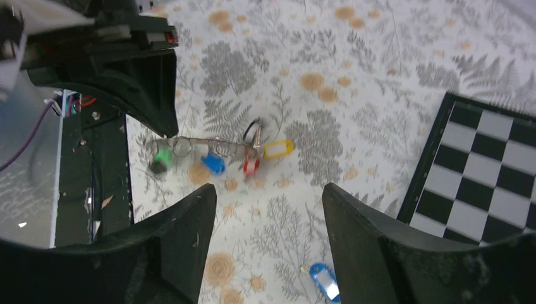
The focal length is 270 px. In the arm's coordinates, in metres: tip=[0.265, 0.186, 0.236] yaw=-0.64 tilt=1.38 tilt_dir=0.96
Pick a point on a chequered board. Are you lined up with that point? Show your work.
Chequered board: pixel (475, 209)
Spot straight below the gripper: (299, 255)
Offset right in the image ≈ 0.210 m
Offset up in the image ≈ 0.041 m
Image right, in the arm's axes = (cos(yaw), sin(yaw)) = (cos(-0.64), sin(-0.64)) = (0.802, -0.597)
Image up, in the arm's axes = (-sin(yaw), cos(yaw)) = (0.597, 0.802)
Move = offset right * image right + offset up * image up = 0.210 * (0.802, -0.597) + 0.041 * (0.597, 0.802) = (0.193, -0.092) m
Target = tip + move = (0.265, 0.186) + (0.193, -0.092) = (0.458, 0.094) m
Length of the move = sqrt(0.193^2 + (-0.092)^2) = 0.214 m
Lined up (within 0.02 m)? 0.214 >= 0.02, so no
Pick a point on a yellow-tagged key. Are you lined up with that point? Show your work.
Yellow-tagged key: pixel (280, 148)
Spot straight below the gripper: (299, 255)
Offset right in the image ≈ -0.021 m
Offset up in the image ≈ 0.155 m
Image right, in the arm's axes = (cos(yaw), sin(yaw)) = (cos(-0.64), sin(-0.64)) = (0.802, -0.597)
Image up, in the arm's axes = (-sin(yaw), cos(yaw)) = (0.597, 0.802)
Move = offset right * image right + offset up * image up = -0.021 * (0.802, -0.597) + 0.155 * (0.597, 0.802) = (0.076, 0.137) m
Target = tip + move = (0.265, 0.186) + (0.076, 0.137) = (0.341, 0.323) m
Length of the move = sqrt(0.076^2 + 0.137^2) = 0.157 m
Lined up (within 0.02 m)? 0.157 >= 0.02, so no
